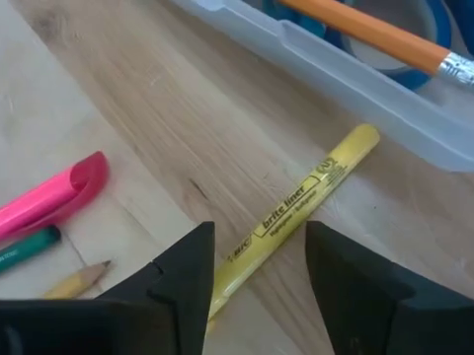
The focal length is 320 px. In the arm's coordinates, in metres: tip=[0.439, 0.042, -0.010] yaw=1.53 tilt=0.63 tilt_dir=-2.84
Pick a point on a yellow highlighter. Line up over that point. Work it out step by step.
Yellow highlighter: at (281, 222)
Going straight down, the gripper lands at: (261, 233)
Gap right in the picture ~ 0.007 m
Gap up in the picture ~ 0.004 m
Picture right, in the arm's axes = (cos(yaw), sin(yaw)) = (cos(1.53), sin(1.53)) = (0.041, 0.999)
Picture up, in the arm's axes = (-sin(yaw), cos(yaw)) = (-0.999, 0.041)
Move = gap right * picture right + gap up * picture up = 0.007 * (0.041, 0.999) + 0.004 * (-0.999, 0.041) = (-0.004, 0.007) m
Target = tip + move = (0.439, 0.042) + (-0.004, 0.007) = (0.435, 0.049) m
Length of the move = sqrt((-0.004)**2 + 0.007**2) = 0.008 m
Lined up already (within 0.02 m)? 0.008 < 0.02, so yes
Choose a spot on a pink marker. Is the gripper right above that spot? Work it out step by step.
Pink marker: at (48, 203)
Going straight down, the gripper lands at: (261, 233)
Gap right in the picture ~ -0.085 m
Gap up in the picture ~ 0.013 m
Picture right, in the arm's axes = (cos(yaw), sin(yaw)) = (cos(1.53), sin(1.53)) = (0.041, 0.999)
Picture up, in the arm's axes = (-sin(yaw), cos(yaw)) = (-0.999, 0.041)
Move = gap right * picture right + gap up * picture up = -0.085 * (0.041, 0.999) + 0.013 * (-0.999, 0.041) = (-0.016, -0.084) m
Target = tip + move = (0.439, 0.042) + (-0.016, -0.084) = (0.423, -0.042) m
Length of the move = sqrt((-0.016)**2 + (-0.084)**2) = 0.086 m
Lined up (within 0.02 m)? 0.086 >= 0.02, so no
